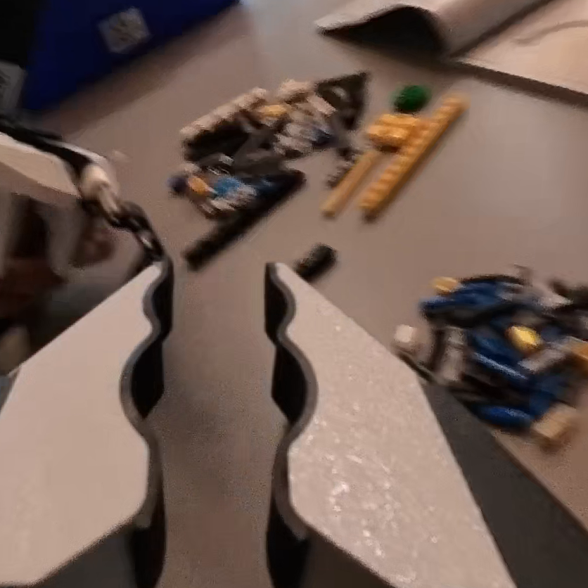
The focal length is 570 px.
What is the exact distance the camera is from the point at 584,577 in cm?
6.8

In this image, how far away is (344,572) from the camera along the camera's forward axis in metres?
0.067

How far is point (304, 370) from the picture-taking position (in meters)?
0.097

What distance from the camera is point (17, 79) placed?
30.5cm

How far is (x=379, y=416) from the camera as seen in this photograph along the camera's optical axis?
0.289ft

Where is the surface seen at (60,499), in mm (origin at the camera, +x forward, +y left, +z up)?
(69, 30, -27)

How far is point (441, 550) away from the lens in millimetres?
69

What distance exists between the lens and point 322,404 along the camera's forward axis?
0.090 metres

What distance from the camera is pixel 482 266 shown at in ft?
0.843

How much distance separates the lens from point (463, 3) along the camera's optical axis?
0.379 metres
